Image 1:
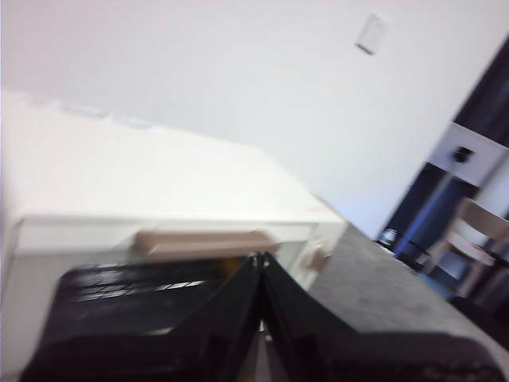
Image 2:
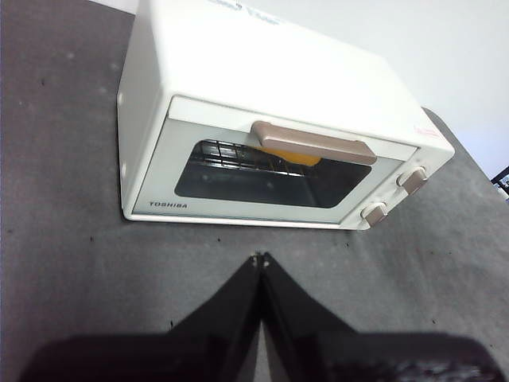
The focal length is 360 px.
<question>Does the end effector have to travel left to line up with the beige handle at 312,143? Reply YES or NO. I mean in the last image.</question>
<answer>NO</answer>
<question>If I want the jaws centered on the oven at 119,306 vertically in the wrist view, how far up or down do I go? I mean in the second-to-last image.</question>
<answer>A correction of 19.9 cm down.</answer>
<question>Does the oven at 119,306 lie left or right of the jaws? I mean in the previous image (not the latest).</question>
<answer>Left, as far as I can tell.</answer>
